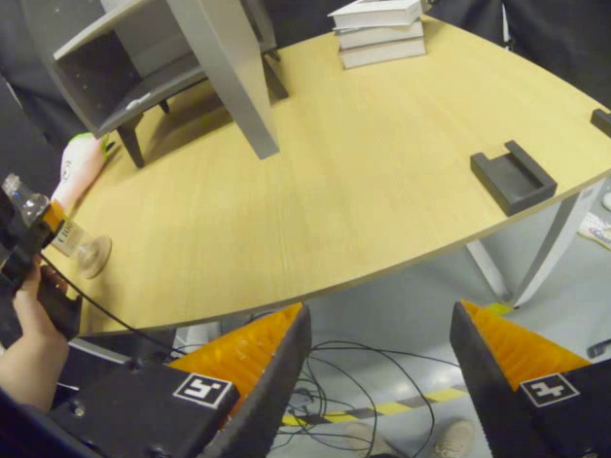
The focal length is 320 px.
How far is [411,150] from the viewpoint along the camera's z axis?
32.6cm

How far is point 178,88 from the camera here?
0.428m

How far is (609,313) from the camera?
1.904 feet

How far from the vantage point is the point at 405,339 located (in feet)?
2.866

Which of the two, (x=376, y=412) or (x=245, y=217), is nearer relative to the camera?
(x=245, y=217)

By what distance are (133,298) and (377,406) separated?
789 millimetres

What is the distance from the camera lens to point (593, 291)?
2.109 ft

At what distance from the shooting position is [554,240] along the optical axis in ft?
1.168

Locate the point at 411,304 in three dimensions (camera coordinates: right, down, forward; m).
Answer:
(0.321, 0.281, 0.926)

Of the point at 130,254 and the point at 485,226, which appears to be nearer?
the point at 485,226

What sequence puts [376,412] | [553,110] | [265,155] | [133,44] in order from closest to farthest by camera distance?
[265,155]
[553,110]
[133,44]
[376,412]

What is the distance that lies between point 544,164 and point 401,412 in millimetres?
879

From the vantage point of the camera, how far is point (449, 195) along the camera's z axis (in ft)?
0.897

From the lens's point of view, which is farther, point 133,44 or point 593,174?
point 133,44

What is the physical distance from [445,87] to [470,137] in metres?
0.136

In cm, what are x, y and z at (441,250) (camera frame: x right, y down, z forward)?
(11.6, 2.3, 25.2)

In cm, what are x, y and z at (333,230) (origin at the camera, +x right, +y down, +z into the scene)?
(2.7, 0.2, 30.8)

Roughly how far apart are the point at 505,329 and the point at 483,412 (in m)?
0.041

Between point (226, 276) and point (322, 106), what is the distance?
1.050 ft

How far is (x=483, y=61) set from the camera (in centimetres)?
37.4

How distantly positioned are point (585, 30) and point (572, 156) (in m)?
0.725

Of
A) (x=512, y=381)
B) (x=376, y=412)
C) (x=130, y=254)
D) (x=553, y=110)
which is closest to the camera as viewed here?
(x=512, y=381)

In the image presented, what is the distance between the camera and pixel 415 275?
0.973 meters
